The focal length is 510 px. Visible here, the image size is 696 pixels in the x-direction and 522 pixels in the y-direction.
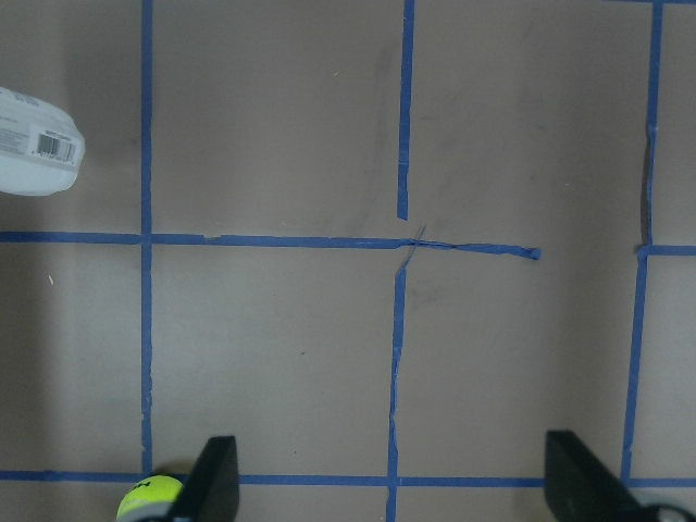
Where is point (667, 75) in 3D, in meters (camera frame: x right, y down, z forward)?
(0.304, -0.180, 0.481)

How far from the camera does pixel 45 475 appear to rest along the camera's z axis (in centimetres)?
49.7

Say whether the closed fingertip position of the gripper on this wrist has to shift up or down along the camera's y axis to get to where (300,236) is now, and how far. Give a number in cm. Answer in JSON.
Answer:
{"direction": "up", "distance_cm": 8.3}

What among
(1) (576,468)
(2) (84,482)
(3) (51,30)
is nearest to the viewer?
(1) (576,468)

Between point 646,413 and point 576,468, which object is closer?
point 576,468

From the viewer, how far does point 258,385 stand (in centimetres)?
49.5

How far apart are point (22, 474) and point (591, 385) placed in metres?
0.571

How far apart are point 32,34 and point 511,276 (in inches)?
19.89

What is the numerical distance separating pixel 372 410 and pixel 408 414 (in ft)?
0.118

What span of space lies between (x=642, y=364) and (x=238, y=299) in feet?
1.329

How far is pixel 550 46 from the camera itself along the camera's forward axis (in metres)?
0.477

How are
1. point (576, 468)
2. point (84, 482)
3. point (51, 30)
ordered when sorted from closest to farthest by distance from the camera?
point (576, 468) → point (51, 30) → point (84, 482)

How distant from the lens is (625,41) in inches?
18.82

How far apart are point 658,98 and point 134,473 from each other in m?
0.628

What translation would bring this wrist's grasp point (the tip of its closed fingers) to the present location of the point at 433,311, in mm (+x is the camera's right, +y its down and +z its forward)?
(70, -10, 333)

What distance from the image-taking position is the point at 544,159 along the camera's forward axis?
0.485 meters

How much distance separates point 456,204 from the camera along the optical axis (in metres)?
0.486

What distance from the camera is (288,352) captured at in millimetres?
493

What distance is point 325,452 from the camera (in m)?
0.502

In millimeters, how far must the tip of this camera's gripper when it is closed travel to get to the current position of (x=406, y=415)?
356

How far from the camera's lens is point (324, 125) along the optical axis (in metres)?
0.477

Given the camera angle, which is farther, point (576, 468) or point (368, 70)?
point (368, 70)

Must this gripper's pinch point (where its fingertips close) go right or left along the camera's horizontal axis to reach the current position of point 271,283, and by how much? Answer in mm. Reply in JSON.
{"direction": "left", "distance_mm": 88}

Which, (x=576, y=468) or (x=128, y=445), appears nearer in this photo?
(x=576, y=468)

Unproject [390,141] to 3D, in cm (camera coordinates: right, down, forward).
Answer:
(3.9, -11.5, 48.0)

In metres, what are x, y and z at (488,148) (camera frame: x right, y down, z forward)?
(0.133, -0.110, 0.483)

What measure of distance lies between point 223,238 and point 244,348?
10.8 centimetres
